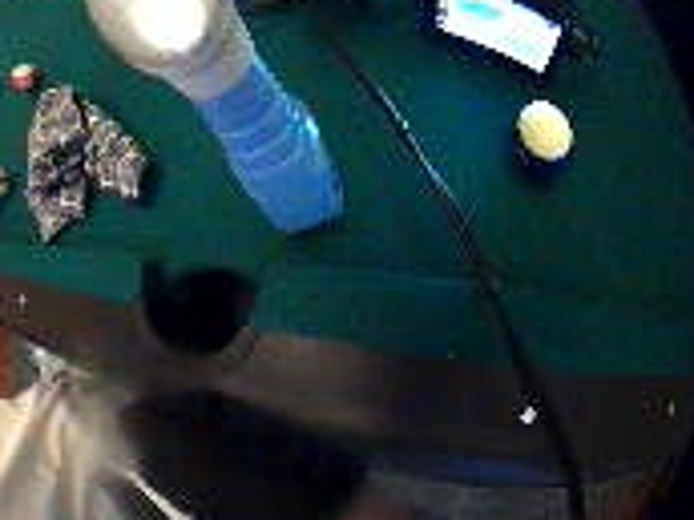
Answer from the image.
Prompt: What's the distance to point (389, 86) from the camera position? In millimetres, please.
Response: 280 millimetres

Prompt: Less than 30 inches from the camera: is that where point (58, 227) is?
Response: yes

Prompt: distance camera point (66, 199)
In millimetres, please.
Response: 294 millimetres

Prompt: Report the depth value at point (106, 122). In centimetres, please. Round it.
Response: 29 centimetres

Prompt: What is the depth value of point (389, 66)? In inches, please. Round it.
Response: 11 inches

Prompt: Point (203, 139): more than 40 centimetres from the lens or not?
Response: no

